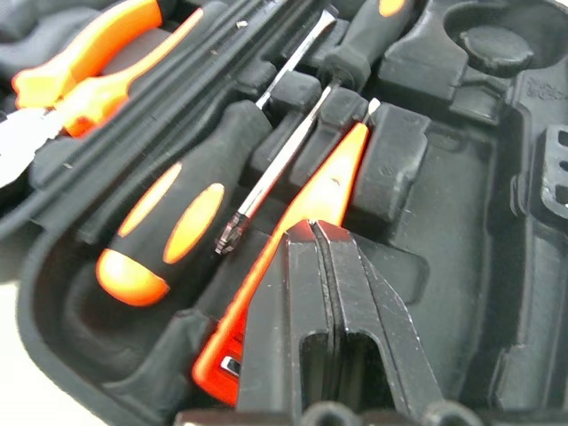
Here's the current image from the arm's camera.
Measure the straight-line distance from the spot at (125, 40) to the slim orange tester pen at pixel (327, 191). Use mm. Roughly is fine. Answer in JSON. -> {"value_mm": 131}
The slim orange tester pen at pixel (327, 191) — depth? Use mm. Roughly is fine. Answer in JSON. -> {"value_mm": 113}
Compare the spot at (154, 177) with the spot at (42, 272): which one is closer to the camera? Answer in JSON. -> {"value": "spot at (42, 272)"}
